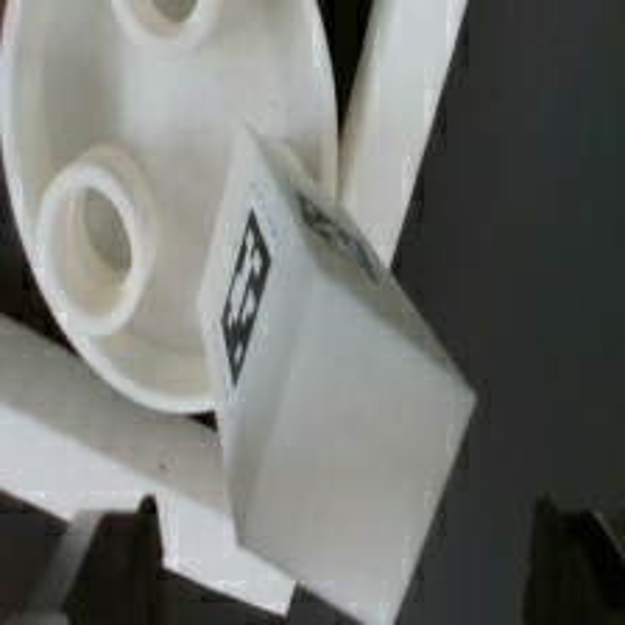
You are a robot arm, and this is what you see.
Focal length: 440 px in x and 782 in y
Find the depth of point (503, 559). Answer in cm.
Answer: The depth is 22.4 cm.
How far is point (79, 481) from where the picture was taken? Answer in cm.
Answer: Maybe 15.9 cm.
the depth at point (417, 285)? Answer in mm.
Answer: 187 mm or so.
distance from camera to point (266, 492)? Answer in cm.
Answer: It's about 8.4 cm away.
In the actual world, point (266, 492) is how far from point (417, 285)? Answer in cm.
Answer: It's about 11.9 cm.
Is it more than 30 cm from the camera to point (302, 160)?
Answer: No.
